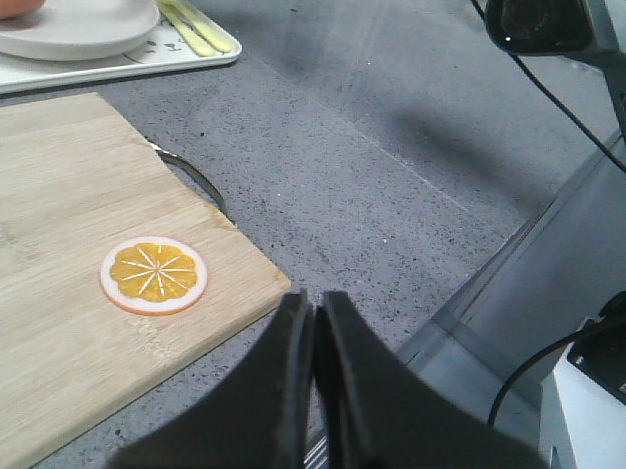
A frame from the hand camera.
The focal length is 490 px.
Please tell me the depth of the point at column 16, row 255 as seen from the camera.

0.272 meters

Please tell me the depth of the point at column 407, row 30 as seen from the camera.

0.789 meters

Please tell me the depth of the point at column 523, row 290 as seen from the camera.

1.144 meters

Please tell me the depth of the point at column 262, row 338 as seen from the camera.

0.097 meters

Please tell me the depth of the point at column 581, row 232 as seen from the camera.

0.994 meters

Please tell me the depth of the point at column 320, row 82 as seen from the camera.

0.564 meters

